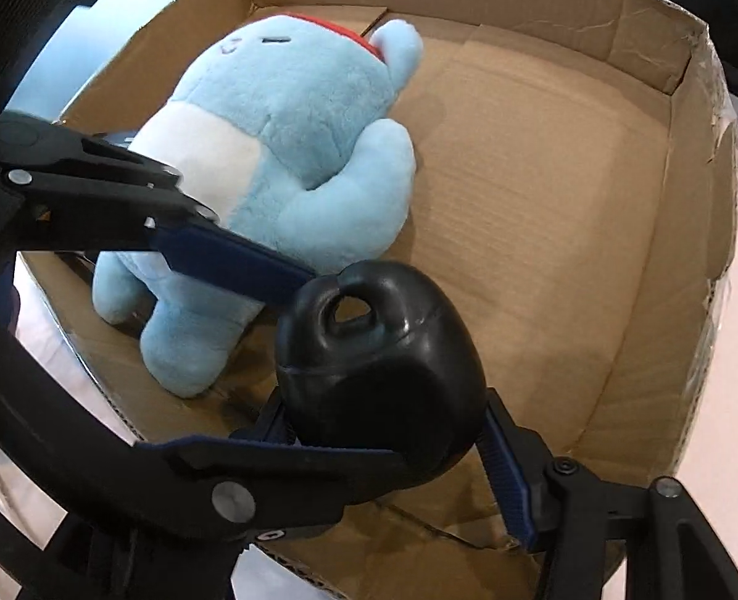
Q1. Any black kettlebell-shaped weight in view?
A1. Yes

